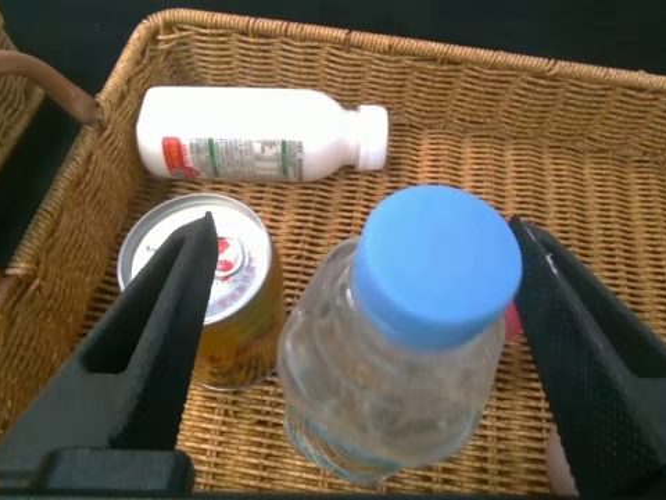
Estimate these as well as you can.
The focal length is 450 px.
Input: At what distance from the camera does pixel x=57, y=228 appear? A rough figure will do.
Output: ~22cm.
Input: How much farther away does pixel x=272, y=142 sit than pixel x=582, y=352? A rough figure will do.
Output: ~18cm.
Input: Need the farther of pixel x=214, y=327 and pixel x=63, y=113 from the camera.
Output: Pixel x=63, y=113.
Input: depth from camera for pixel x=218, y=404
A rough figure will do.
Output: ~24cm.
